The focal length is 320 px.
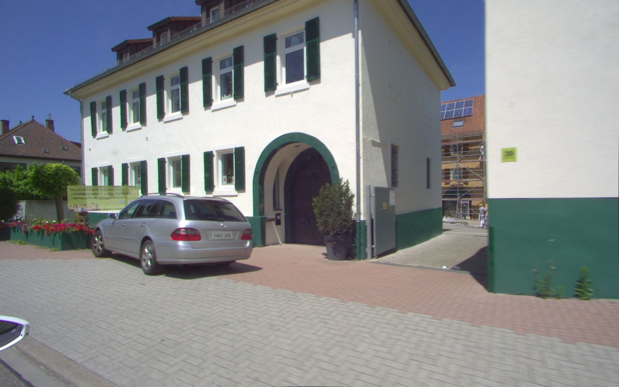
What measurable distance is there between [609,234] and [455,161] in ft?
108

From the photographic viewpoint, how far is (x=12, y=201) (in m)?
12.4

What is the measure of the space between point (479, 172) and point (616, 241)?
110ft

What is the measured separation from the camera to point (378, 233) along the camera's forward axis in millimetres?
9544

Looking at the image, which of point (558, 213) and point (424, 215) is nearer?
point (558, 213)

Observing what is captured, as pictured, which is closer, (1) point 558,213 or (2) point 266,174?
(1) point 558,213

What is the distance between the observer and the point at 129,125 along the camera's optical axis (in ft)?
53.3

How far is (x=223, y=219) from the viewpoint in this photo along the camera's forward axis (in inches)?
273

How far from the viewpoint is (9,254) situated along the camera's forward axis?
8.28 meters

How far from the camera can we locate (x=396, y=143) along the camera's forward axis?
37.8ft

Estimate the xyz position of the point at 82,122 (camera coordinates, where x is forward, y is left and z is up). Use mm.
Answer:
(18789, 13480, 4410)

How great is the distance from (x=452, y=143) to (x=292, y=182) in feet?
92.7

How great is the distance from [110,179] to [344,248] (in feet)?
48.5

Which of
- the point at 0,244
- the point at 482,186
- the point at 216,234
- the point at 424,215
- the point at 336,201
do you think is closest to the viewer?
the point at 216,234

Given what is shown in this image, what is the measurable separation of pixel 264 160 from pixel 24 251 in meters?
7.19

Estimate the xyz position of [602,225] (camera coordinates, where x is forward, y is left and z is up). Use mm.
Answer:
(4322, -3994, -350)

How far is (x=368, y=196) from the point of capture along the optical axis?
927 cm

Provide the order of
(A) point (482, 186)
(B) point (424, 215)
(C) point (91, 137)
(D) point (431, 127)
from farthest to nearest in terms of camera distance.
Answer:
(A) point (482, 186), (C) point (91, 137), (D) point (431, 127), (B) point (424, 215)

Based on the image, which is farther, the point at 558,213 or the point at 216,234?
the point at 216,234

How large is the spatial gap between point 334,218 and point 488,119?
4.49 m

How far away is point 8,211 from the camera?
1250 centimetres

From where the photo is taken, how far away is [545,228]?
4659mm

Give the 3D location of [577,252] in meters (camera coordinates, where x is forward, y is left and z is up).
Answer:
(4.45, -3.77, -0.71)
